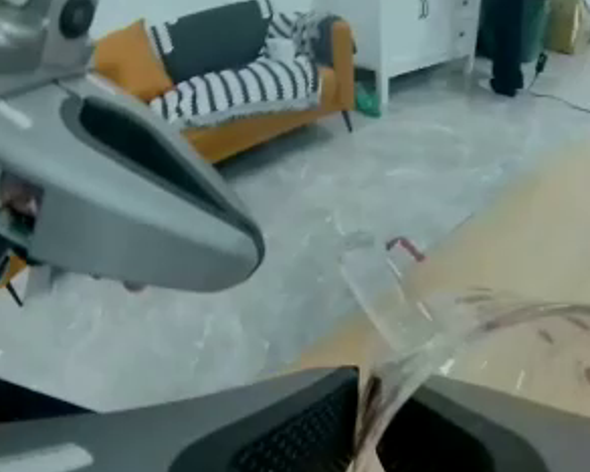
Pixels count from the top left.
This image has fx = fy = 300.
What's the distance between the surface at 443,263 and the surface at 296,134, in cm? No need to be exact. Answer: 134 centimeters
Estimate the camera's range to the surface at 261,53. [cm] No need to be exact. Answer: 142 centimeters
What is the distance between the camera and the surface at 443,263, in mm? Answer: 302 millimeters
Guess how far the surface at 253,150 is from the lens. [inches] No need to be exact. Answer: 58 inches
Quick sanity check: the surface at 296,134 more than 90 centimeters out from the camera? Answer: yes
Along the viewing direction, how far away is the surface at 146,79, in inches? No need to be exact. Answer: 46 inches
